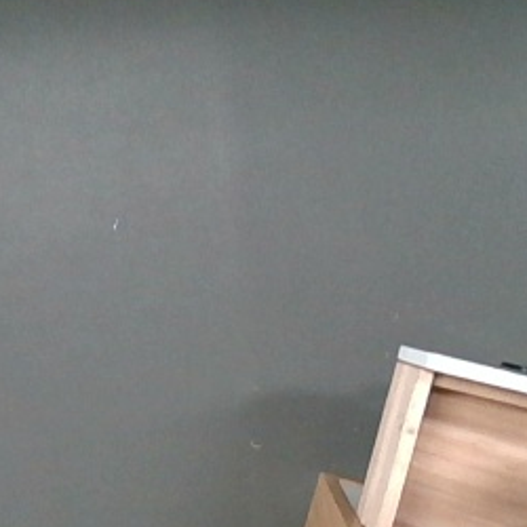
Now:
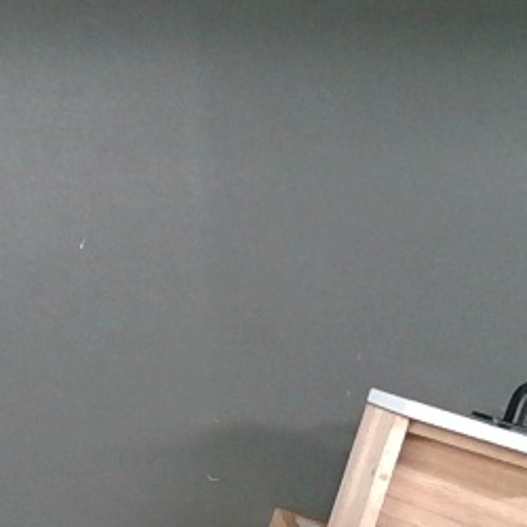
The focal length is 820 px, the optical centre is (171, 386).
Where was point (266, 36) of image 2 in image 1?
[284, 4]
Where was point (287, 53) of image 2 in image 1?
[306, 19]
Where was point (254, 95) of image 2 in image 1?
[275, 64]
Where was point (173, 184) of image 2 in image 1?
[201, 158]
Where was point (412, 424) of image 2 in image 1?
[438, 378]
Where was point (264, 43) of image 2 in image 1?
[282, 10]
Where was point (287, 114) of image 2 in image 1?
[310, 80]
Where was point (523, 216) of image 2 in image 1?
out of view
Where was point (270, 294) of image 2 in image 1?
[303, 260]
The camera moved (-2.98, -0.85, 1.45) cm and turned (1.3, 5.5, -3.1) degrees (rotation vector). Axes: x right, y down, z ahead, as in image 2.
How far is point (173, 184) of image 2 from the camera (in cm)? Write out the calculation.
Match in image 1: (201, 158)
Lens distortion: small
With the camera's turn undone = (201, 158) rotated by (-1.3, -5.5, 3.1) degrees = (134, 178)
Disparity in x = 134 − 173 = -39 px
Pixels from centre = 134 − 171 = -37 px
Depth = (focal length × move right − pixels from centre × move ahead) ÷ disparity = (820 × (-2.98) − (-37) × 1.45) ÷ (-39) = (-2443.6 − (-53.65)) ÷ (-39) = -2389.95 ÷ (-39) = 61.3 cm
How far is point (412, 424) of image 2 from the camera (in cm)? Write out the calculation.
Match in image 1: (438, 378)
Lens distortion: small
With the camera's turn undone = (438, 378) rotated by (-1.3, -5.5, 3.1) degrees = (353, 409)
Disparity in x = 353 − 412 = -59 px
Pixels from centre = 353 − 171 = 182 px
Depth = (focal length × move right − pixels from centre × move ahead) ÷ disparity = (820 × (-2.98) − 182 × 1.45) ÷ (-59) = (-2443.6 − 263.9) ÷ (-59) = -2707.5 ÷ (-59) = 45.9 cm
